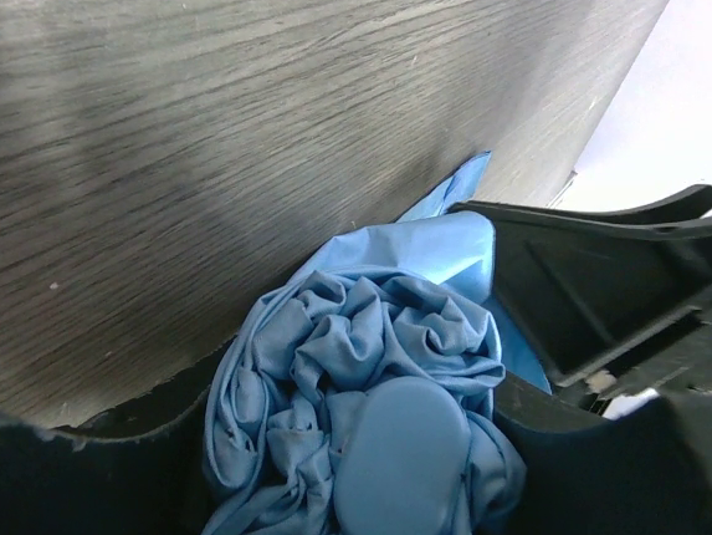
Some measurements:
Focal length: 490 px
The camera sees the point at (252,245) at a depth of 0.124 metres.
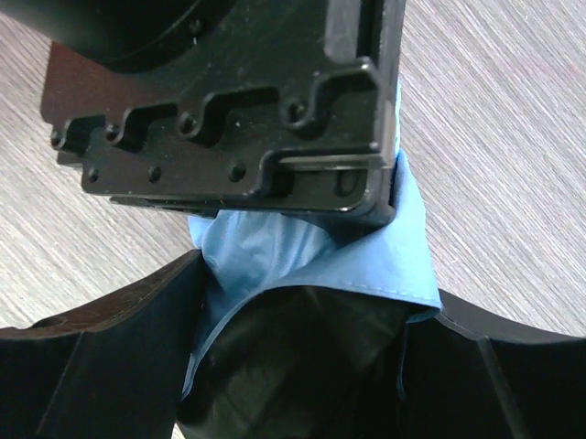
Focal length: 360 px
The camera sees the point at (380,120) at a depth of 0.048 metres.
